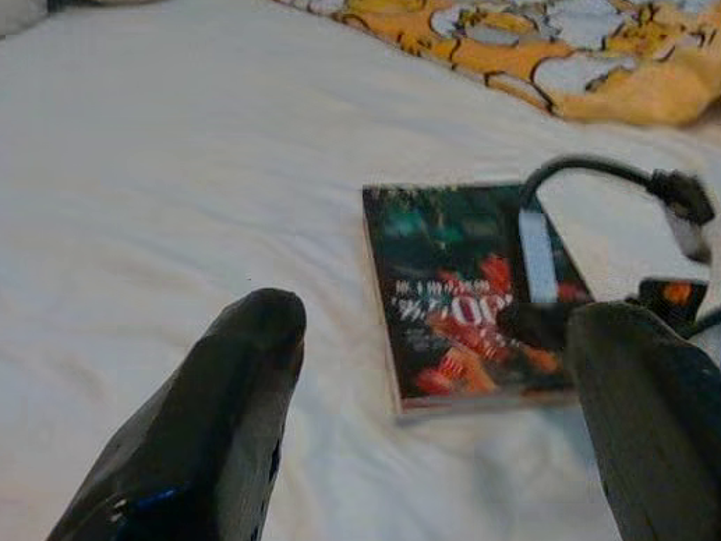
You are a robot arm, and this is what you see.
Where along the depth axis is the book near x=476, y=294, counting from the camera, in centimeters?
37.3 centimeters.
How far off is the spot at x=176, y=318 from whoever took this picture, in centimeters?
38.1 centimeters.
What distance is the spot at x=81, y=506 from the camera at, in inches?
2.5 inches.
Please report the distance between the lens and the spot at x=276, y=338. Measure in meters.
0.091 meters.
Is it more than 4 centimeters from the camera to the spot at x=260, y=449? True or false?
True.
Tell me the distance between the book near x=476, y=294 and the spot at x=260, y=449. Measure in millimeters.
308 millimeters.
